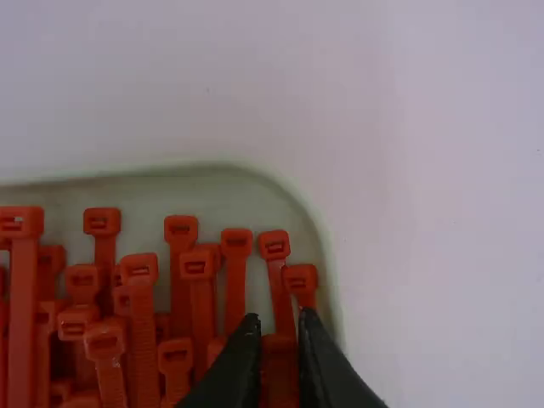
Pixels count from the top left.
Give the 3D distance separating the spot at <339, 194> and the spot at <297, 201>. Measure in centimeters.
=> 1.6 centimeters.
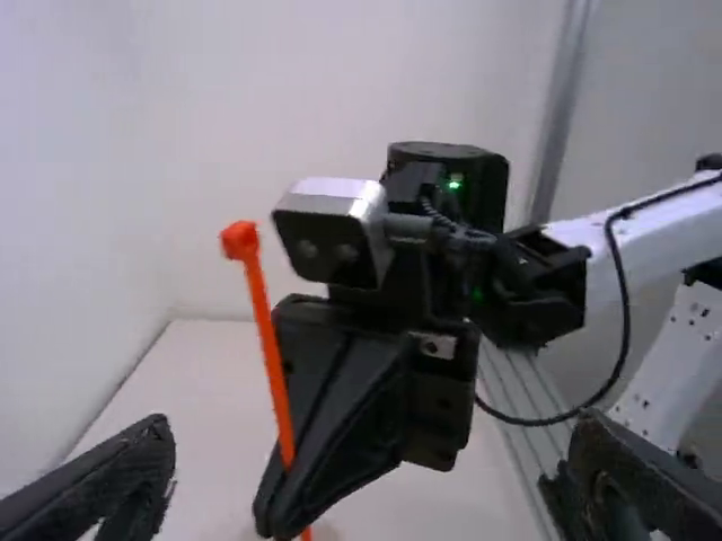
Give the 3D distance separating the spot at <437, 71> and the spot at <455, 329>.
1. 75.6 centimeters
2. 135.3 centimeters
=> 1
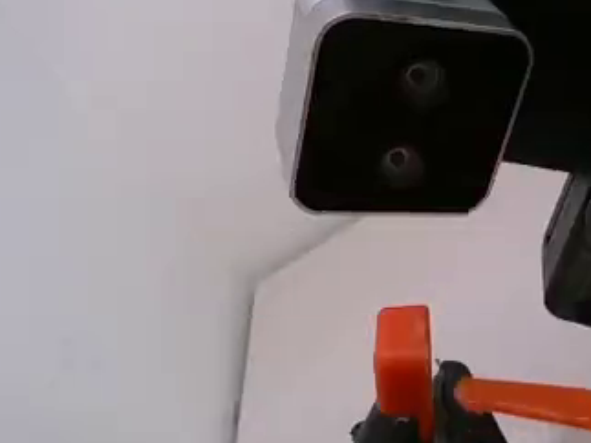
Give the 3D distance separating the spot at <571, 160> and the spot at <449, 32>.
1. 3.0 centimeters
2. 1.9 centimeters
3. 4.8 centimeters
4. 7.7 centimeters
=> 3
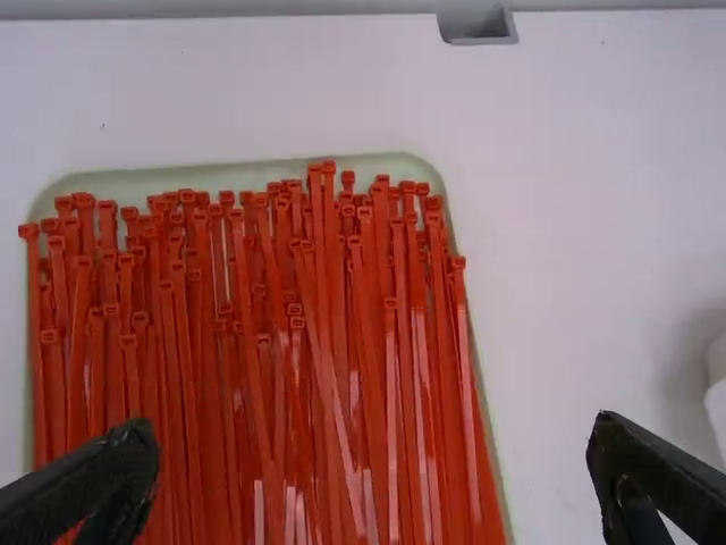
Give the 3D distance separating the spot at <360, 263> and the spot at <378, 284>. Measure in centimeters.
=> 1.8 centimeters.
